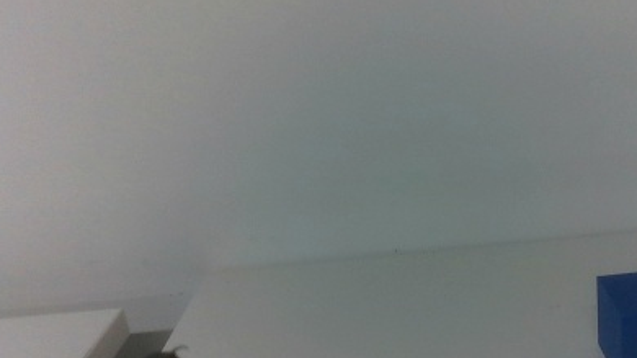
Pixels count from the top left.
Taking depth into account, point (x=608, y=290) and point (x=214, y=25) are 37.1 centimetres apart.
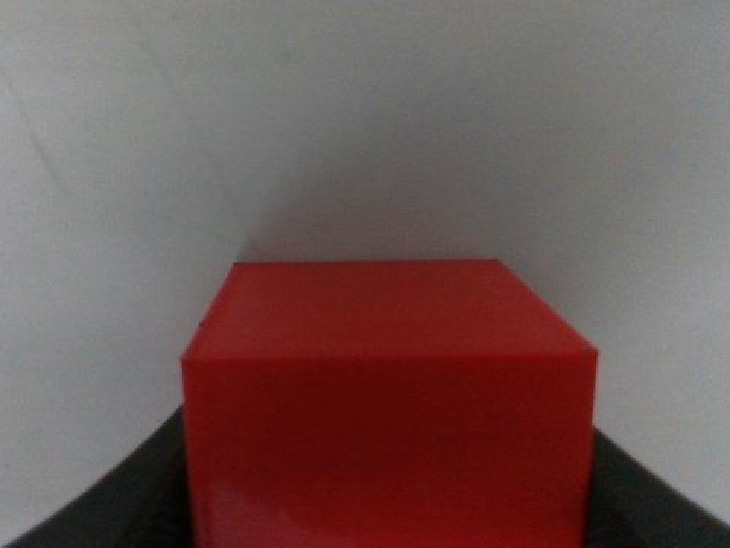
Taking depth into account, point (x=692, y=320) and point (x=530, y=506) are 7.1 centimetres apart.
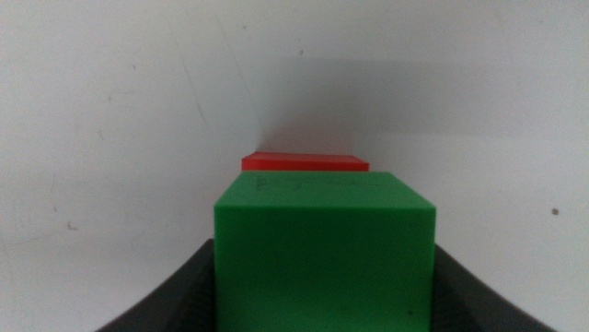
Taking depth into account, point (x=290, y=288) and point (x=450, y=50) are 16.0 centimetres apart.
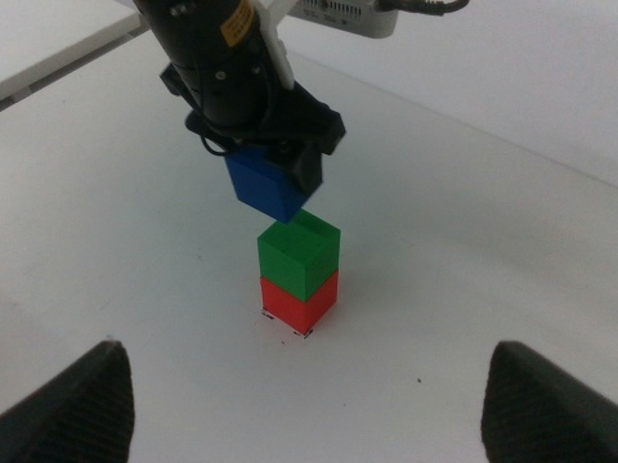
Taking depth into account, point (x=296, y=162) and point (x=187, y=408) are 22.7 centimetres apart.
